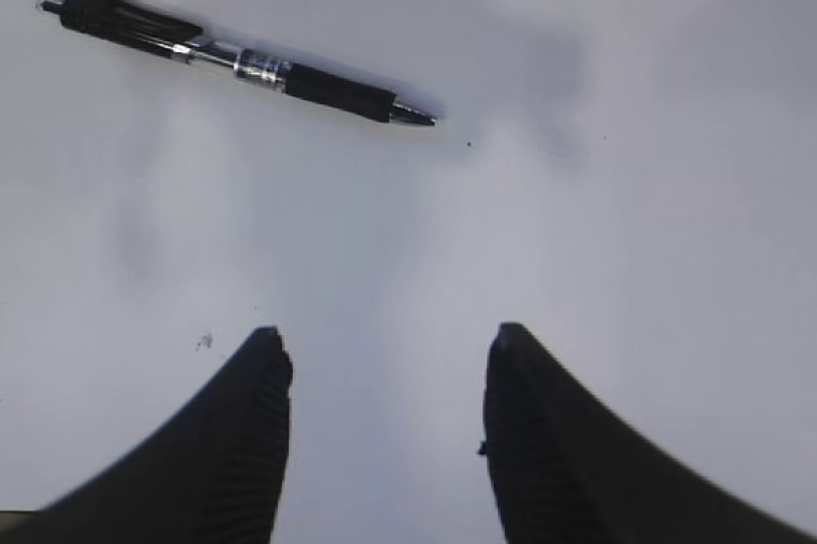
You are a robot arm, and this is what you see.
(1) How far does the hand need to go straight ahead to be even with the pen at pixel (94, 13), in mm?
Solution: around 151 millimeters
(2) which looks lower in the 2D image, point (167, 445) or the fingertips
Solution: point (167, 445)
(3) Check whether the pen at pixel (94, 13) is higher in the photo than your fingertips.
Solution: yes
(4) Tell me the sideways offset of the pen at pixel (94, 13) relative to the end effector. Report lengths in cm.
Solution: 10 centimeters left
